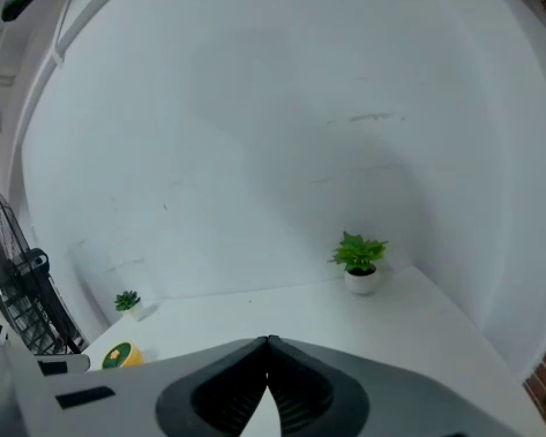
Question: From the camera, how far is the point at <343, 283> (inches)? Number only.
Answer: 12.5

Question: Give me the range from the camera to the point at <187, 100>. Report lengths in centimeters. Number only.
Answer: 33.9

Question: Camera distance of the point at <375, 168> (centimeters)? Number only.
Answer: 29.5

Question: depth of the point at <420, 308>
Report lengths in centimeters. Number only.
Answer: 19.1

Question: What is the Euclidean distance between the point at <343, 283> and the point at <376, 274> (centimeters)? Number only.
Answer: 7.9

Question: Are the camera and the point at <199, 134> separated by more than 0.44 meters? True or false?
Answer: false

